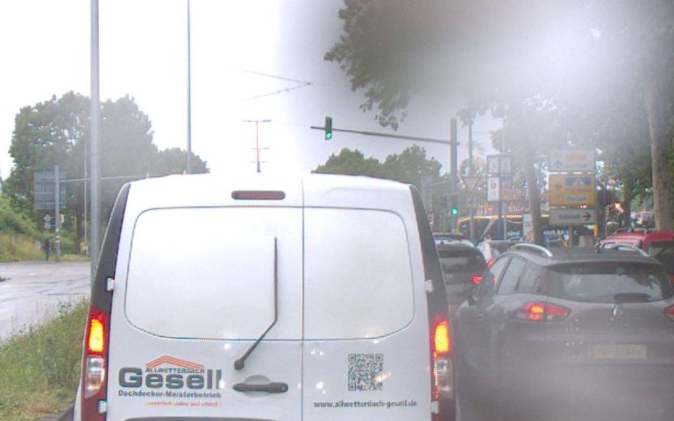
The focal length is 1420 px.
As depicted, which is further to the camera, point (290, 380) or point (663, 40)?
point (663, 40)

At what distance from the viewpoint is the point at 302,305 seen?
5985mm

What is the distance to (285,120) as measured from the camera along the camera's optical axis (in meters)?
5.99

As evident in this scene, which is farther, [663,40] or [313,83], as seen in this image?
[663,40]

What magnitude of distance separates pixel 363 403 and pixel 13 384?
5802 millimetres

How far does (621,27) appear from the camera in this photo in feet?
111

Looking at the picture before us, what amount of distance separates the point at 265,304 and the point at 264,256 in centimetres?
19

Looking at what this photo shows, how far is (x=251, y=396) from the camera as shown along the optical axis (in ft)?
19.5

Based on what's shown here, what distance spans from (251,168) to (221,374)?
0.85 m

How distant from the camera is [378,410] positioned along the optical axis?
6016mm

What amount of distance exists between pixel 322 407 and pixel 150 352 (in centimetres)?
76

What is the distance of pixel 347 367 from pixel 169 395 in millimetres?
760

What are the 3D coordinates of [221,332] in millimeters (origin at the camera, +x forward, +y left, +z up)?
(5990, 490, -492)

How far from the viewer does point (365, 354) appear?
6024 mm

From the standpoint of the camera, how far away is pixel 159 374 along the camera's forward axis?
5976 millimetres

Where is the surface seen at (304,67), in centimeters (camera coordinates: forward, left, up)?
(601, 14, 58)

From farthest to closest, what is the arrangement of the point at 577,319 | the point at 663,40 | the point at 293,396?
1. the point at 663,40
2. the point at 577,319
3. the point at 293,396

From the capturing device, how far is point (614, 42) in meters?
33.7

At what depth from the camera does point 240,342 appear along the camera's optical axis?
598 centimetres

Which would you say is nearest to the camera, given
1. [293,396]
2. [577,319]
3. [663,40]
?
[293,396]

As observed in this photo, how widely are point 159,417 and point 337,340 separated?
81 centimetres

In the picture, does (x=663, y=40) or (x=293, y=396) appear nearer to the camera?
(x=293, y=396)

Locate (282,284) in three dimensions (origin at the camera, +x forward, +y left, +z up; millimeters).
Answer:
(5992, 230, -301)
